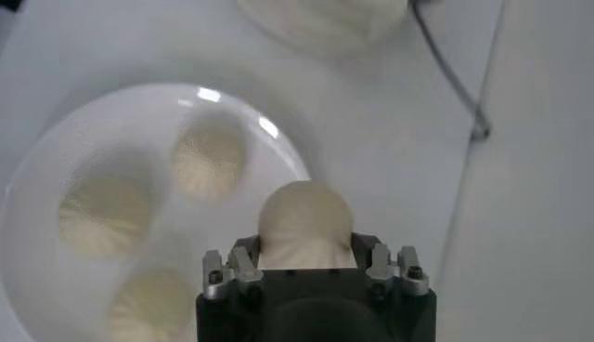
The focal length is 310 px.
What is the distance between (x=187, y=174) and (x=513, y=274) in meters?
0.538

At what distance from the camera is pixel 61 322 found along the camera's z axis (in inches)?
11.96

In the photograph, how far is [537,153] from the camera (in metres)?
0.523

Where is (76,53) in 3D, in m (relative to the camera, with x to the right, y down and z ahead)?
(-0.235, -0.129, 0.318)

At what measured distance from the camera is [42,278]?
11.75 inches

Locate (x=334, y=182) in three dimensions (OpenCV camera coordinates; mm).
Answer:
(47, 8, 412)

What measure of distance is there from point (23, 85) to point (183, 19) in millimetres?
175

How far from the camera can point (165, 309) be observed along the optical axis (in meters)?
0.310

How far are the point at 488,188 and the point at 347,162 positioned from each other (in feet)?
0.836

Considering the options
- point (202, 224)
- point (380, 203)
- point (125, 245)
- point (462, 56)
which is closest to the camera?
point (125, 245)

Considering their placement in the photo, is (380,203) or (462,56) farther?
(462,56)

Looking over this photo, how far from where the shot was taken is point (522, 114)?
512 millimetres

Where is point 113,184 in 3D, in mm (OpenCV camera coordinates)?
(-190, 8, 310)

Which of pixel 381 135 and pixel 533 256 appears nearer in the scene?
pixel 381 135

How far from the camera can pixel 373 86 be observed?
43.4 cm

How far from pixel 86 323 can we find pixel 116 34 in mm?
307

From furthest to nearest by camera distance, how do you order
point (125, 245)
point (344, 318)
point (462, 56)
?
point (462, 56), point (125, 245), point (344, 318)

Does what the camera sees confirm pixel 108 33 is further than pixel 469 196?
No

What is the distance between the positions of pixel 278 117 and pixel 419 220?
25.5 centimetres

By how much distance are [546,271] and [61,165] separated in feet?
2.388

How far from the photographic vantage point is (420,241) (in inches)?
17.84

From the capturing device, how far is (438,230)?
0.463 meters

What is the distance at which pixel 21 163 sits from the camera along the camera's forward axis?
27.9cm
